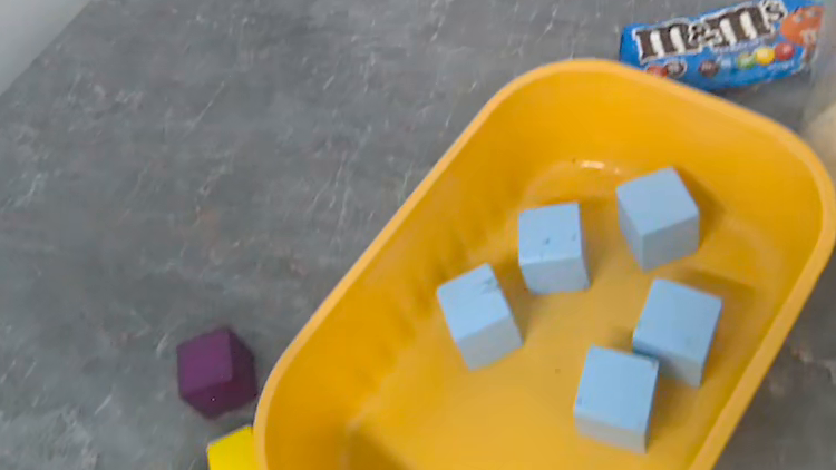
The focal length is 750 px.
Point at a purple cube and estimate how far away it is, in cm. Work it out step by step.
Location: (219, 382)
Endpoints: (198, 335), (231, 409)
Size in pixels = √((231 - 198)² + (409 - 335)²) = 81 px
Real size ≈ 3.9 cm
Depth = focal length · real size / size in pixels = 750 · 3.9 / 81 = 36.1 cm
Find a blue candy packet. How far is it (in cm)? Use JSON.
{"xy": [746, 43], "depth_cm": 41.8}
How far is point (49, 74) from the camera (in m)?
0.60
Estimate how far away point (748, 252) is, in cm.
35.6
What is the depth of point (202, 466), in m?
0.38
